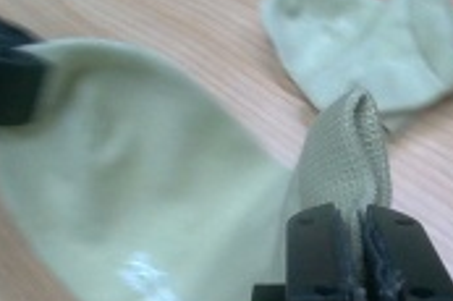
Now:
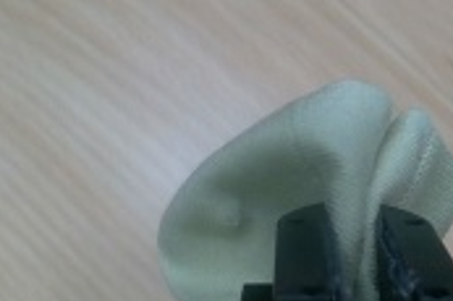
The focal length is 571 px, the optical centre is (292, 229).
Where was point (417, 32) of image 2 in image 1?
out of view
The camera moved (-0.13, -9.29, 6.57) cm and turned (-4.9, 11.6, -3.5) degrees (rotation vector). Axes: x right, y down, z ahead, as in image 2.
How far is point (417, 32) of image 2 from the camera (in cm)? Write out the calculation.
Same point in image 1: out of view, so can't triangulate
Estimated depth ≈ 24.7 cm
